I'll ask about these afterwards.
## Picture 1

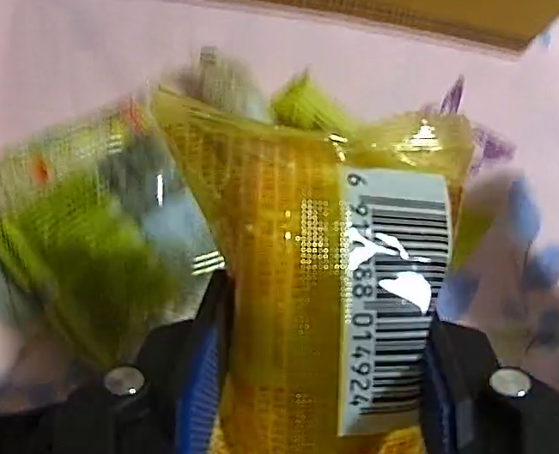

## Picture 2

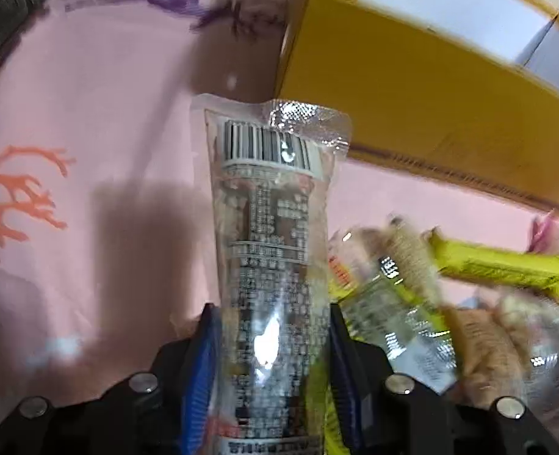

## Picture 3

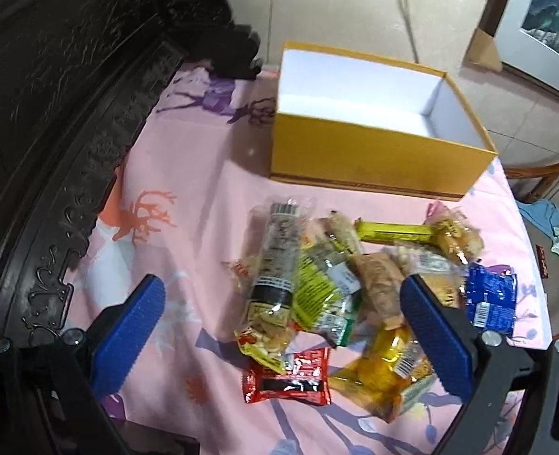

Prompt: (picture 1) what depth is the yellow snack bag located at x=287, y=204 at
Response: 9.8 cm.

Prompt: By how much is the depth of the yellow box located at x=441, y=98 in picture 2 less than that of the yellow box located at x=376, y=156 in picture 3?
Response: 15.5 cm.

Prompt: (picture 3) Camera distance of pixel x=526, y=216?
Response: 74.6 cm.

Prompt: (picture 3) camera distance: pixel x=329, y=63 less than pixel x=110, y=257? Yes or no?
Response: No.

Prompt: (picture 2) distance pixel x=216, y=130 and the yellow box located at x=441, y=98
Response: 15.3 cm.

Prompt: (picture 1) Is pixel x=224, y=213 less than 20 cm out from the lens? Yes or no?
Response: Yes.

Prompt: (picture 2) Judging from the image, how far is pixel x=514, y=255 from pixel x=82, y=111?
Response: 33.2 cm.

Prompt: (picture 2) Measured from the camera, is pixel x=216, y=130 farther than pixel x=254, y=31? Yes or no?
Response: No.

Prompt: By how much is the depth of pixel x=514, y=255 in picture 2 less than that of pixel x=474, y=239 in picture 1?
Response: 5.6 cm.

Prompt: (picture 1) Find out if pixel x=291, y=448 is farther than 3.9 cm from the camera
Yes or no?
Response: Yes.

